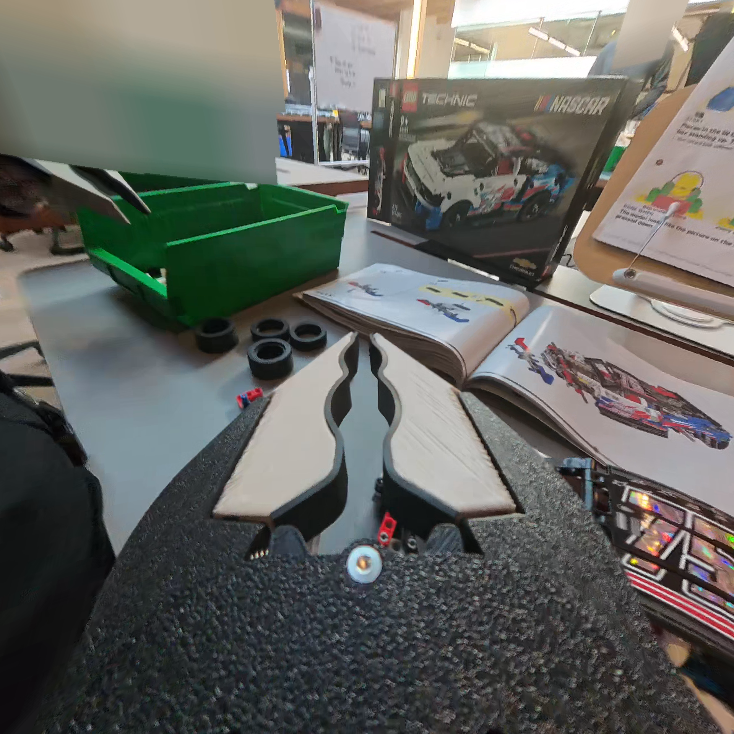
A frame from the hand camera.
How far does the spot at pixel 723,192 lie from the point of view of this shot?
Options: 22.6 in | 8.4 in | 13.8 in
13.8 in

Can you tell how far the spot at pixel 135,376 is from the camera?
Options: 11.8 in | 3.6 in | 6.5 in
11.8 in

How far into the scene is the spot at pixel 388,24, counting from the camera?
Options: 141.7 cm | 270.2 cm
270.2 cm

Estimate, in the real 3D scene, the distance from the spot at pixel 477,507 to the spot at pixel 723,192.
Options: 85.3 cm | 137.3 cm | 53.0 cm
53.0 cm

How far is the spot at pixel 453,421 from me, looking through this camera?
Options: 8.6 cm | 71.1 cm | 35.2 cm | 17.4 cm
8.6 cm

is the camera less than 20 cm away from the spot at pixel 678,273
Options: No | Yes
No

